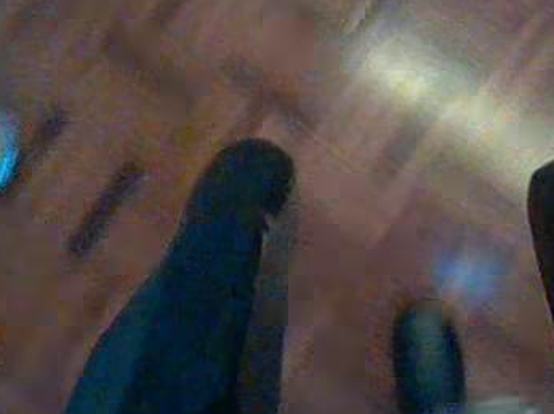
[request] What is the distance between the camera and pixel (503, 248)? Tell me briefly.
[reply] Roughly 65.8 cm.
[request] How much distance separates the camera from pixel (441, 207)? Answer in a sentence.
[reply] I'd say 66.8 cm.
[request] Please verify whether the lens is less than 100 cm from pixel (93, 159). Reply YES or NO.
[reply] YES
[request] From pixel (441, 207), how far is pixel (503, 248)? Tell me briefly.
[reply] Straight line: 7.7 cm.
